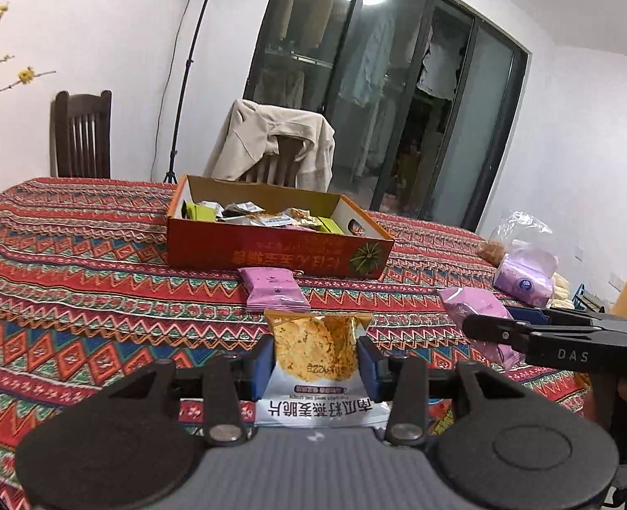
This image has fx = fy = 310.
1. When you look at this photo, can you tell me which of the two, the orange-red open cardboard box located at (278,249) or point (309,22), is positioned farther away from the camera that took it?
Point (309,22).
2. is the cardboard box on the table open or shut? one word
Open
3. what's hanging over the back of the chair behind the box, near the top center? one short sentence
It's a cream-colored jacket or similar garment.
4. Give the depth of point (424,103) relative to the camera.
Around 2.93 meters.
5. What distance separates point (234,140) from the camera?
Around 1.24 meters.
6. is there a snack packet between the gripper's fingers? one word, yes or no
Yes
